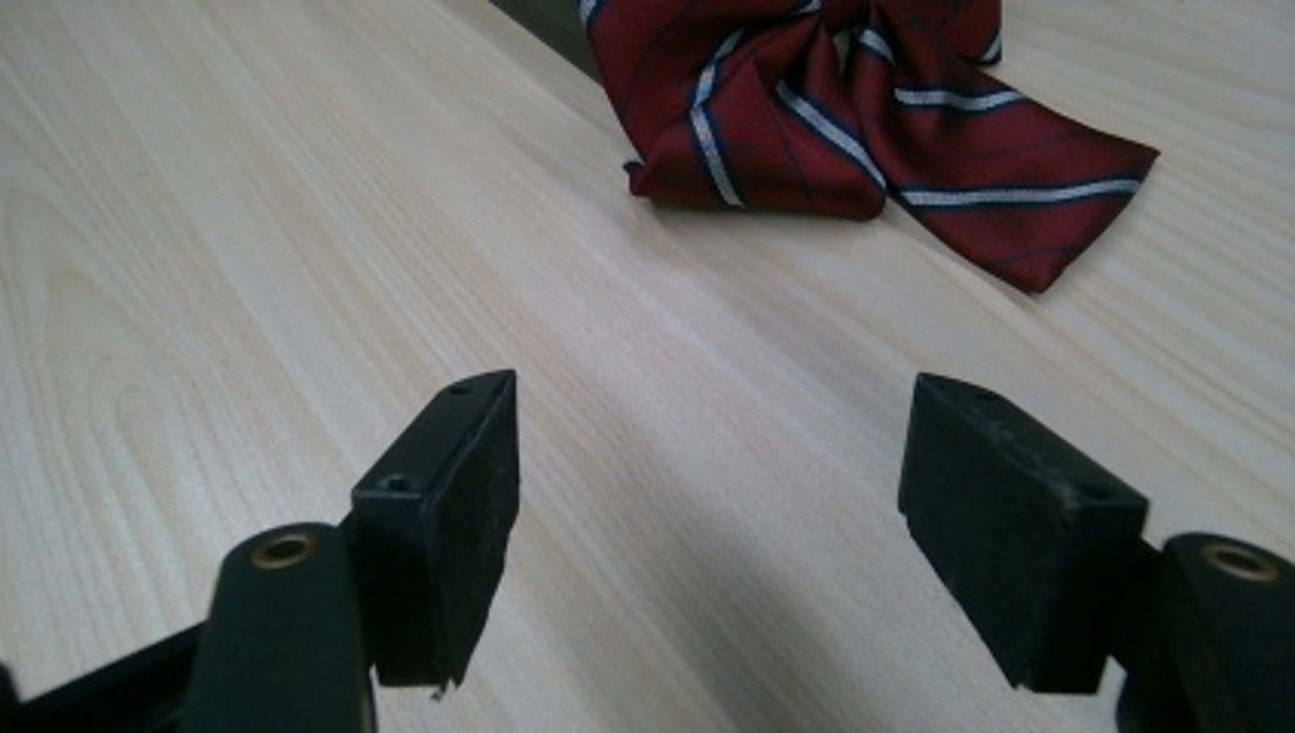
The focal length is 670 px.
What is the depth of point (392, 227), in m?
0.189
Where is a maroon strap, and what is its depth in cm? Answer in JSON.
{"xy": [774, 123], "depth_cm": 16.5}
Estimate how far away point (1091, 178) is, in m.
0.172
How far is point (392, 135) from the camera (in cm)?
20.6
